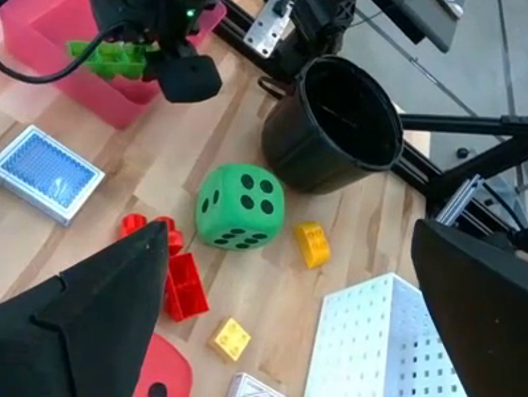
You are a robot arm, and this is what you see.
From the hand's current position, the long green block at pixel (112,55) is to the left.
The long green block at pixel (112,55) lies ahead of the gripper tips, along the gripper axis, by 0.39 meters.
